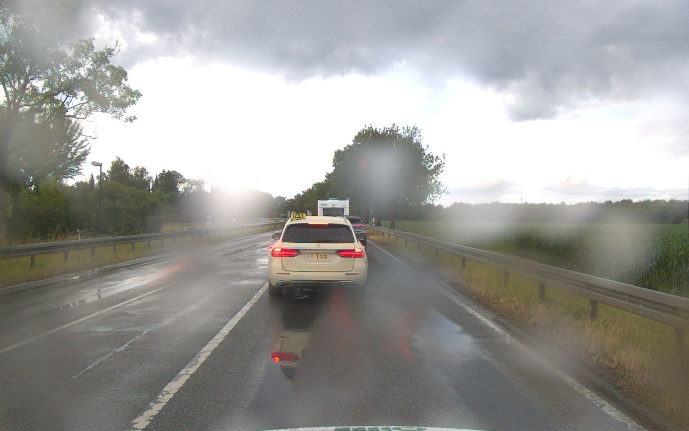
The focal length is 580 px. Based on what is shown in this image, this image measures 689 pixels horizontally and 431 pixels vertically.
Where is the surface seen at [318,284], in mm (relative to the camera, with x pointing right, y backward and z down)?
(-535, -9801, 1174)

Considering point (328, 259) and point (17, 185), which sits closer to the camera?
point (328, 259)

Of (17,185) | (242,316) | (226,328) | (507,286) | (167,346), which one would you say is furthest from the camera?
(17,185)

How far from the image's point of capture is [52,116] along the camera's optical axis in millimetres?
22486

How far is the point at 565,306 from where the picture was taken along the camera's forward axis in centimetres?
910

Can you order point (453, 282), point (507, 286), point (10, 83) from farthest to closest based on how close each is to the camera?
point (10, 83) → point (453, 282) → point (507, 286)

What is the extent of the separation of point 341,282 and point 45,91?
2052cm

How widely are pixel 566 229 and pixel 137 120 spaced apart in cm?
2297

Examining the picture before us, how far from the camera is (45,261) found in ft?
60.0

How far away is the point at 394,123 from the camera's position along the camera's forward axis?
63926 millimetres

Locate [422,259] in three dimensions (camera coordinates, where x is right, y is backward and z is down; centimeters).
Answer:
(238, -1904, 148)

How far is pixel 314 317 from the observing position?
9346 millimetres

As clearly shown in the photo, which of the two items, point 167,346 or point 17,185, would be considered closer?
point 167,346

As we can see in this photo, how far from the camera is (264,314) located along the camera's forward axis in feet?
30.5

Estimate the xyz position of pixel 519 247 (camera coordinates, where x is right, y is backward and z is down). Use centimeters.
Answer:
(1013, -3474, 204)

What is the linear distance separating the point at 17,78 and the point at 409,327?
23.9 metres

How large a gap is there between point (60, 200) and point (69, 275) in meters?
35.8

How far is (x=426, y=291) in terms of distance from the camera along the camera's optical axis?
1181 cm

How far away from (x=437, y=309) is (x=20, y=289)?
369 inches

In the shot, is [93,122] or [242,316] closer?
[242,316]

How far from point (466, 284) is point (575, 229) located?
66.5ft

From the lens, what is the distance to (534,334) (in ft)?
24.7

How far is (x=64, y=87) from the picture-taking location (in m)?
25.1
